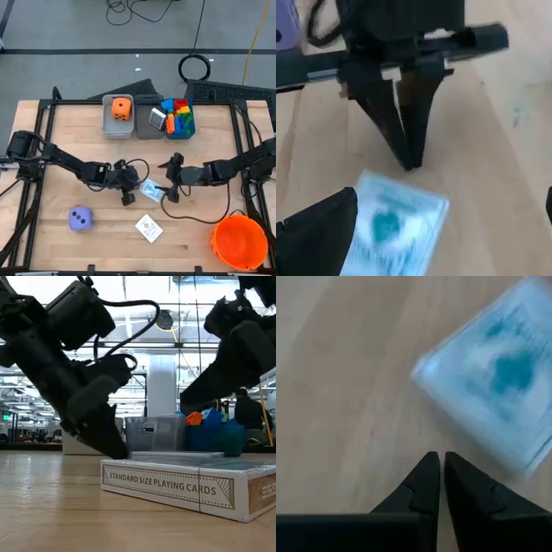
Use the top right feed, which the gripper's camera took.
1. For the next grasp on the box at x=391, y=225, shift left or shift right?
Left
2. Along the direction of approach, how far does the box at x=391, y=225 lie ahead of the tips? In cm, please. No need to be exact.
Roughly 6 cm
